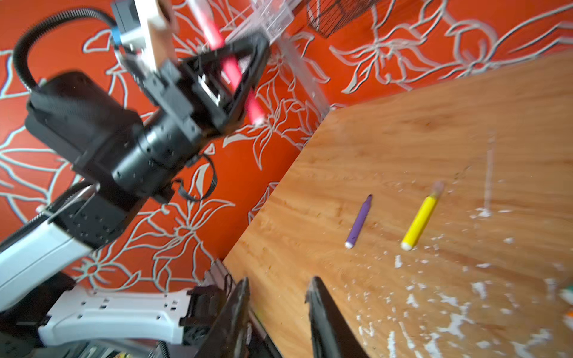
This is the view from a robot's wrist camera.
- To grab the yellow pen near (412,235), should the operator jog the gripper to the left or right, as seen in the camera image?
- right
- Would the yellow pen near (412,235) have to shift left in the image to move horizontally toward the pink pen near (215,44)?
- yes
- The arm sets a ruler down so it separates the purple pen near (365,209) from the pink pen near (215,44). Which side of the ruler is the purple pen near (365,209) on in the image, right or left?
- right
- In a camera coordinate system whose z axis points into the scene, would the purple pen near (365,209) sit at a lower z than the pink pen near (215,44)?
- no
